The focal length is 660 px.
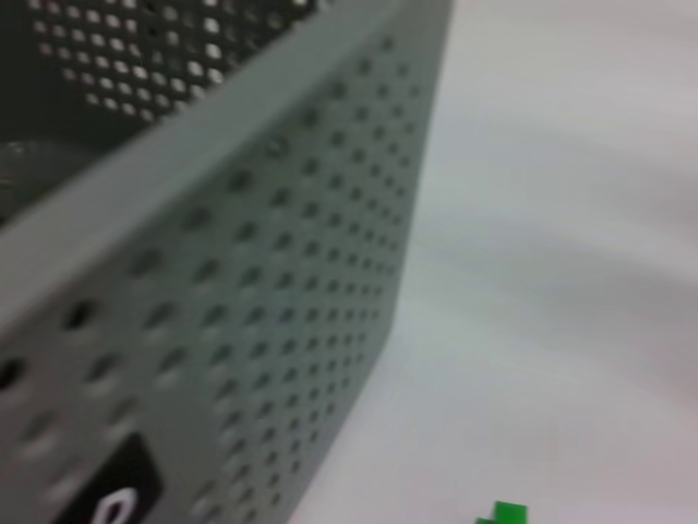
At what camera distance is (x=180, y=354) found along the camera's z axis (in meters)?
0.102

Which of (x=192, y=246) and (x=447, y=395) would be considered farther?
(x=447, y=395)

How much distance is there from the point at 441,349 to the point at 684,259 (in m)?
0.124

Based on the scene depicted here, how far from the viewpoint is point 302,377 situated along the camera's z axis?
15.7 cm

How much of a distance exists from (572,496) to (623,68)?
0.978ft

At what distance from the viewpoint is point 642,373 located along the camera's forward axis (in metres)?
0.251

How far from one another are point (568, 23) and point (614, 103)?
0.102m

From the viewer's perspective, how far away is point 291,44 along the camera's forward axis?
0.311 feet

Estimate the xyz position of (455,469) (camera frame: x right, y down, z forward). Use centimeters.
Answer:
(3.8, 6.8, 22.2)

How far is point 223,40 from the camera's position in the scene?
0.827ft

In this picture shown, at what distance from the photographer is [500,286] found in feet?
0.924

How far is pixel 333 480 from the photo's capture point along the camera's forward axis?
218 millimetres

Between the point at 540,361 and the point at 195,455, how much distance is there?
0.169 meters

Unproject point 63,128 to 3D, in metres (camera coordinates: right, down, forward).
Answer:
(-0.135, -0.067, 0.326)

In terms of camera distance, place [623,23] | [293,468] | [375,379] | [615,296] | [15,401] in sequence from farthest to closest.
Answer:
[623,23], [615,296], [375,379], [293,468], [15,401]

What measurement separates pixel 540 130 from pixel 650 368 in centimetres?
16.0

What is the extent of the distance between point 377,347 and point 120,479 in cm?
13.3

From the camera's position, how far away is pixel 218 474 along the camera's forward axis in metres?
0.131

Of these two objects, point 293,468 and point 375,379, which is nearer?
point 293,468

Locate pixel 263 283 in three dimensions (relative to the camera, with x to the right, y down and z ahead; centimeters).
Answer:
(-1.4, 0.3, 11.9)

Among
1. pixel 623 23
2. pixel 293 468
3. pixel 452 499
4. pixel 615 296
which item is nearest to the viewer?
pixel 293 468

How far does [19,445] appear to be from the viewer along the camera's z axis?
0.254 ft
